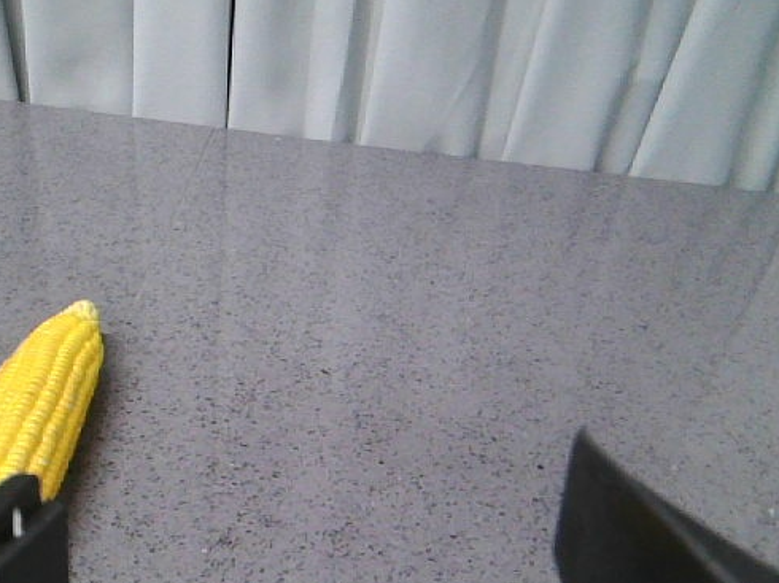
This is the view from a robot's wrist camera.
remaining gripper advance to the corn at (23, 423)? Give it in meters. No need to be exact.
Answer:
0.20 m or so.
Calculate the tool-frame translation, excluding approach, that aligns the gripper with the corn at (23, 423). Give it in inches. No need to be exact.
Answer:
To line the gripper up with the corn at (23, 423) in its own frame, it should move 5 in to the left and 4 in down.
